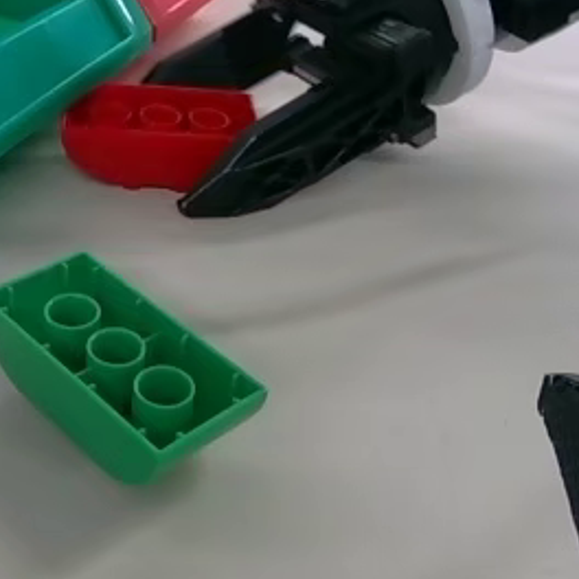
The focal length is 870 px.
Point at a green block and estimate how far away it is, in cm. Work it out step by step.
Location: (128, 382)
Edge pixels: (56, 422), (160, 309)
Apparent span = sqrt((160 - 56)^2 + (422 - 309)^2) = 154 px
True span: about 3.4 cm
Depth = focal length * true span / apparent span = 870 * 3.4 / 154 = 19.2 cm
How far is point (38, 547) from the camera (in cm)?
17.8
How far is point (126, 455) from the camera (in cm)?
17.8
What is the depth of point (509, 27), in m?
0.29
